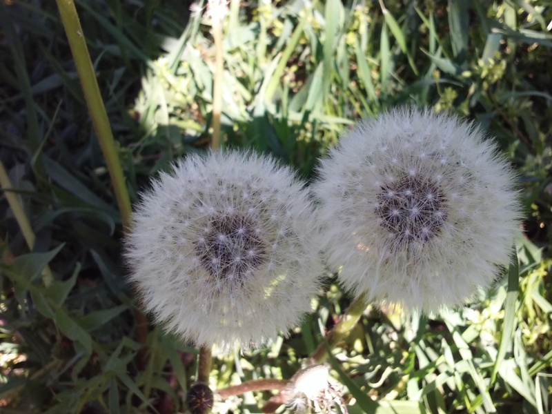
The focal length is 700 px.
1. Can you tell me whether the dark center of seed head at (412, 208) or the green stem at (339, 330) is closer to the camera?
Weighing the dark center of seed head at (412, 208) against the green stem at (339, 330) for camera distance, the nearer is the dark center of seed head.
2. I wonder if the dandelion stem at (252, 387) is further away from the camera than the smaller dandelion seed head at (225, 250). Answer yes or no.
yes
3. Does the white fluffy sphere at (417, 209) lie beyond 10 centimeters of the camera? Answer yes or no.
yes
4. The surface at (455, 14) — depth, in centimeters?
From the lens, the surface at (455, 14) is about 26.7 centimeters away.
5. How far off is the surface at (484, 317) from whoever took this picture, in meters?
The camera is separated from the surface at (484, 317) by 0.224 meters.
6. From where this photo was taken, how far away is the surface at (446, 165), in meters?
From where the picture was taken, the surface at (446, 165) is about 0.176 meters away.
